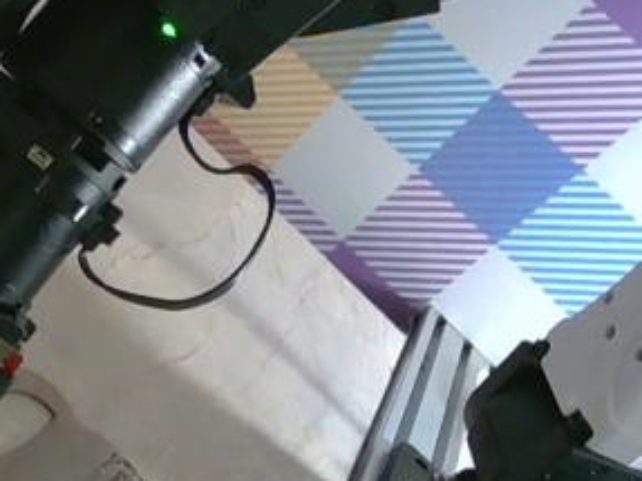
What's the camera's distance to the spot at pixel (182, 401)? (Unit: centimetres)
Close to 45.0 centimetres.
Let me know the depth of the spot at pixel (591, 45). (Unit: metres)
I'd estimate 0.680 metres.
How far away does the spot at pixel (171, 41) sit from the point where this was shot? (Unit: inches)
Maybe 9.2 inches.
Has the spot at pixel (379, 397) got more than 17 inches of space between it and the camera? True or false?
true
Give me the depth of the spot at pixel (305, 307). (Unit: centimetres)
61.0 centimetres.
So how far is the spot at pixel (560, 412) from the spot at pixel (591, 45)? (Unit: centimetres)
That's roughly 36.8 centimetres.
